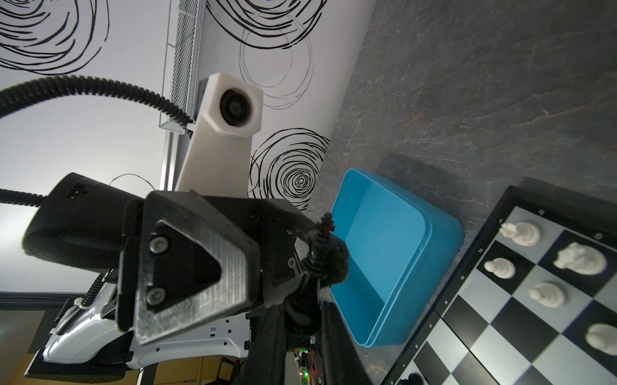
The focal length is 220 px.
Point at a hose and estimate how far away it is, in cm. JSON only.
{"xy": [88, 298], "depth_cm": 26.8}
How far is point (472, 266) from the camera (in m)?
0.212
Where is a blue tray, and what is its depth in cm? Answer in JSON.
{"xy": [401, 237], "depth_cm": 31.2}
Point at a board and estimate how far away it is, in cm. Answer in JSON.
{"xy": [489, 336], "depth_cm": 19.0}
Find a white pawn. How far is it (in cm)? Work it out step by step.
Position in the image: (523, 233)
Edges: (501, 226), (539, 239)
Size in the image = √((539 - 501)² + (239 - 226)²) = 40 px
Actual size ≈ 3.0 cm
Distance from the camera = focal length × actual size / size in the image = 220 × 3.0 / 40 = 16.5 cm
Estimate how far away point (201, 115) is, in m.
0.132
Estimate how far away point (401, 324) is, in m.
0.263
